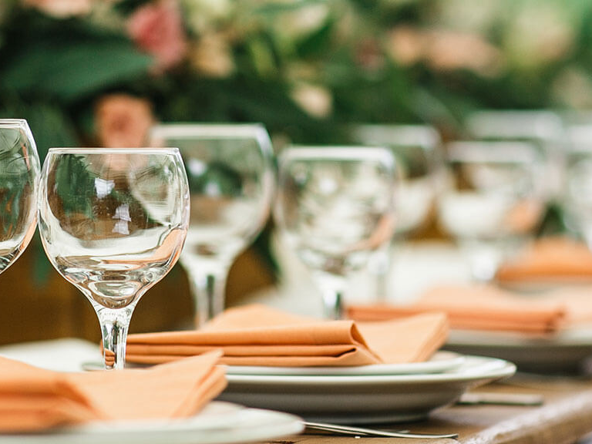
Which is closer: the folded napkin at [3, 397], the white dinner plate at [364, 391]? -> The folded napkin
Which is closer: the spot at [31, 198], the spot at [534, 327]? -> The spot at [31, 198]
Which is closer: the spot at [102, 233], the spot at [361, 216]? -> The spot at [102, 233]
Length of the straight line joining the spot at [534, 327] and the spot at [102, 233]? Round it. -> 2 ft
